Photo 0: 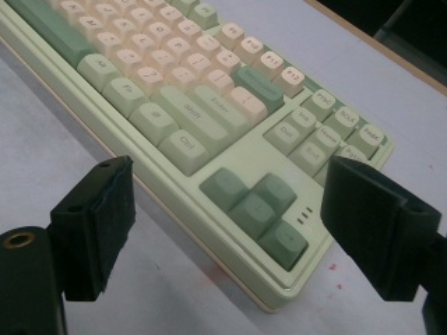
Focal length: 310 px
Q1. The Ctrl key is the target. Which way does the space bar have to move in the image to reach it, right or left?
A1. Right

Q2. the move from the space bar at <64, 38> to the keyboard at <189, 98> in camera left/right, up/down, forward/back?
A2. Right: 73 millimeters, then down: 35 millimeters, then forward: 4 millimeters

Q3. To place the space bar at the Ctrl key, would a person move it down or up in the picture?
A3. Down

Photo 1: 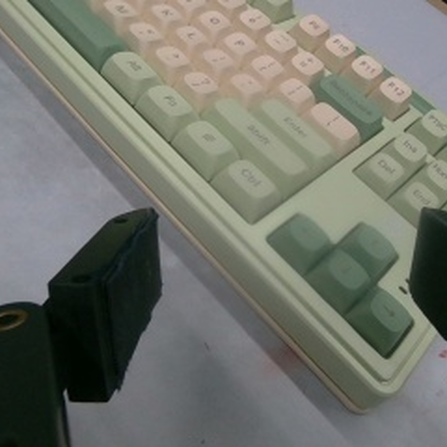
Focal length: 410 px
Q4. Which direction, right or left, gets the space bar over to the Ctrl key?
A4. Right

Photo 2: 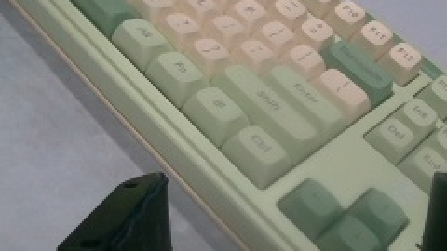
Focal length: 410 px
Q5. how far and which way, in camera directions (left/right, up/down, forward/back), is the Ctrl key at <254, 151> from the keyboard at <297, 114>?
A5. Left: 17 millimeters, then down: 17 millimeters, then back: 16 millimeters

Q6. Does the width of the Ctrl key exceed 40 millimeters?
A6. No

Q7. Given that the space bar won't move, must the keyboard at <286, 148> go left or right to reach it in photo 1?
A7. Left

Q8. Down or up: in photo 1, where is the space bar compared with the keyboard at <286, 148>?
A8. Up

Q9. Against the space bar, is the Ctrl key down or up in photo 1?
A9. Down

